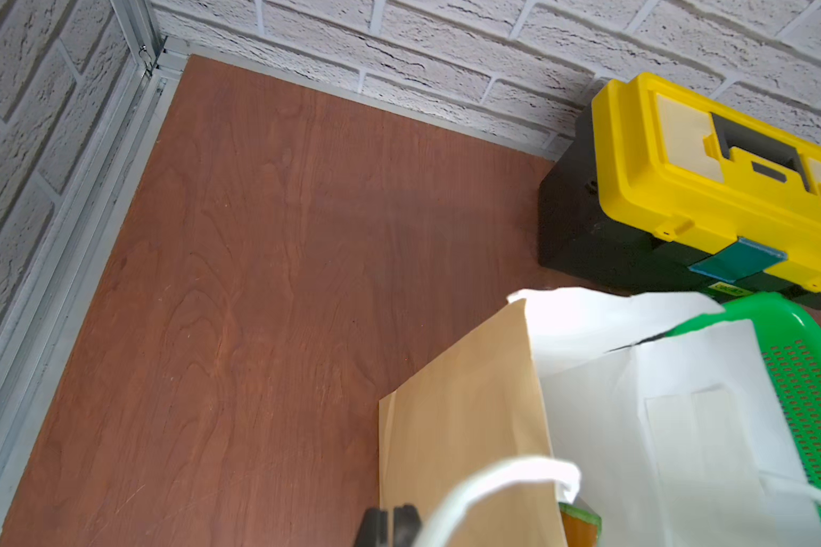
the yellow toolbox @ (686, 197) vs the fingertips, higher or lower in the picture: higher
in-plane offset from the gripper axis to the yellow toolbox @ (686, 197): 28.6 centimetres to the right / 2.3 centimetres up
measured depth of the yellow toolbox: 35.1 centimetres
